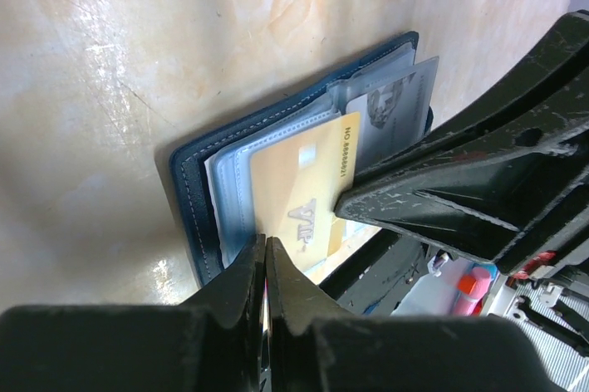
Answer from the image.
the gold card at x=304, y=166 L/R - Right.
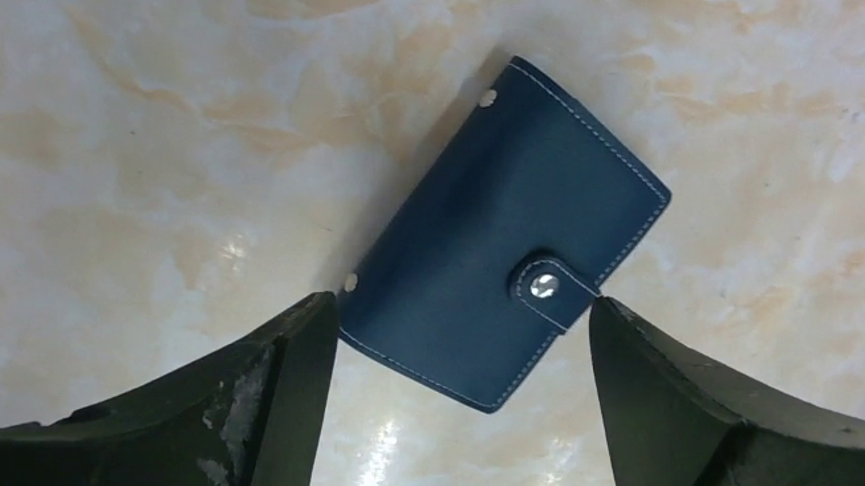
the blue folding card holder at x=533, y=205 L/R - Right.
